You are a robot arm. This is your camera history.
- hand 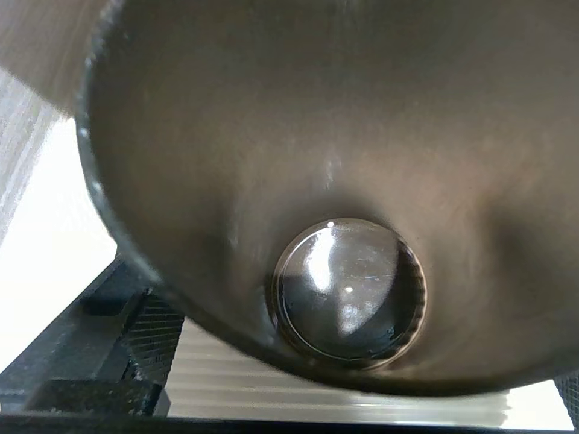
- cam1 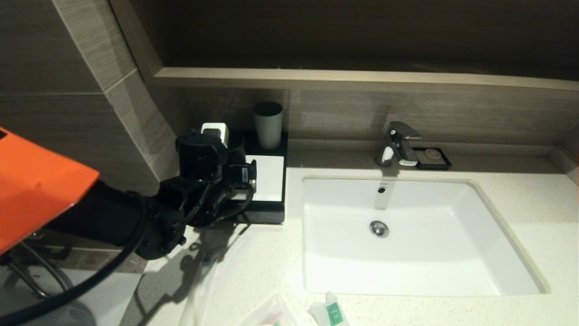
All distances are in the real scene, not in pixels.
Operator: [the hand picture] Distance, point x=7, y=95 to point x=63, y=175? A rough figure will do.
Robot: 43 mm
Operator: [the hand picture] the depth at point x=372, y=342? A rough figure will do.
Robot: 155 mm
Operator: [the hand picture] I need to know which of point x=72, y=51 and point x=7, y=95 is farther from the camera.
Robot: point x=72, y=51
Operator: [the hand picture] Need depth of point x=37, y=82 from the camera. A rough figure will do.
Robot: 212 mm
